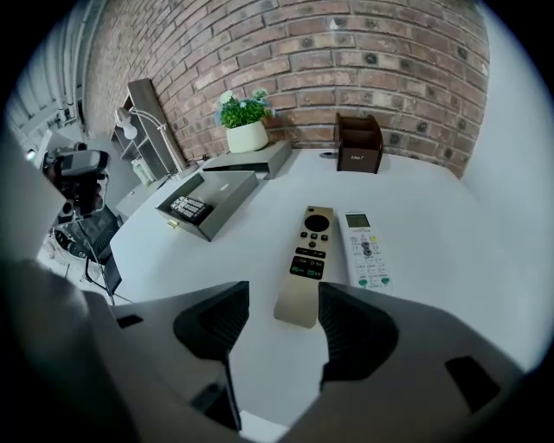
camera depth of the surface at 313,205 (metres): 0.232
closest between the surface at 371,166 and the surface at 353,297: surface at 353,297
straight-line distance the surface at 386,221 to the surface at 313,205 (metres): 0.127
the surface at 168,201 depth (metres): 0.303
